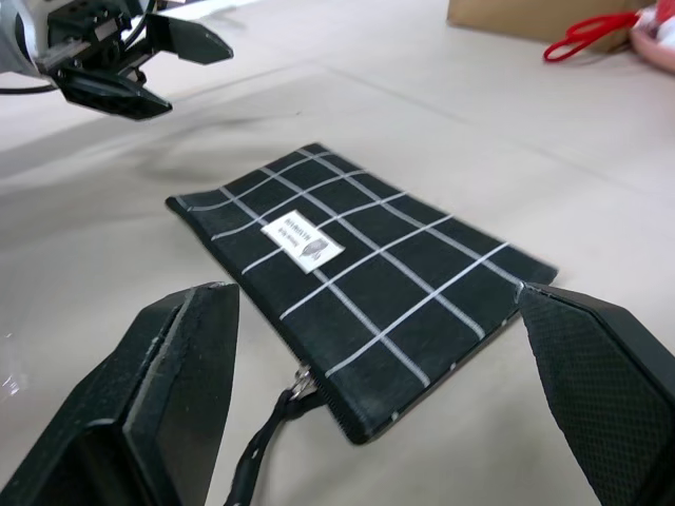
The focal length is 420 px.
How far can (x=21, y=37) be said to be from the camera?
255 mm

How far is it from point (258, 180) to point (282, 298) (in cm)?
11.7

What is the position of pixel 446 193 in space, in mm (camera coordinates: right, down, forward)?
(78, -40, 284)

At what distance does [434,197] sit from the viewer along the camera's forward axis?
11.08 inches

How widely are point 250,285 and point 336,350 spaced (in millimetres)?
64

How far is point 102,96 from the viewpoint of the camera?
26.4 centimetres

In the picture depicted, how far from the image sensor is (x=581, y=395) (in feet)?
0.25

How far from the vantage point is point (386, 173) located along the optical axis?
1.010 ft

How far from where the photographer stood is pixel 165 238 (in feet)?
0.92

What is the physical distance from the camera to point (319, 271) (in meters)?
0.22

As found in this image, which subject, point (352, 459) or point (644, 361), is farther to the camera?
point (352, 459)

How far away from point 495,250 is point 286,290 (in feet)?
0.36

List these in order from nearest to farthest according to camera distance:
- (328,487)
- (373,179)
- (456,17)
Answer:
(328,487)
(373,179)
(456,17)

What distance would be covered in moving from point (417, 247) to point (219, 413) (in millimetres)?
162

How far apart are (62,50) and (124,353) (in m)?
0.28

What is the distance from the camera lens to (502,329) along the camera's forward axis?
0.20 meters

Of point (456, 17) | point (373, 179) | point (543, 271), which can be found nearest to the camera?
point (543, 271)

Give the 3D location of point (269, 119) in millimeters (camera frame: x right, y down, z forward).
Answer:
(-59, -125, 393)

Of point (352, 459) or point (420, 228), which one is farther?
point (420, 228)

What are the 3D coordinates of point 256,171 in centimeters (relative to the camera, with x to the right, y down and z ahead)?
(-5.6, -6.0, 30.7)

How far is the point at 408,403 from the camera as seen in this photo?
159 mm

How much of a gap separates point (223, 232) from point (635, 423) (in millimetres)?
223

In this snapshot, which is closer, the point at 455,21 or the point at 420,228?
the point at 420,228
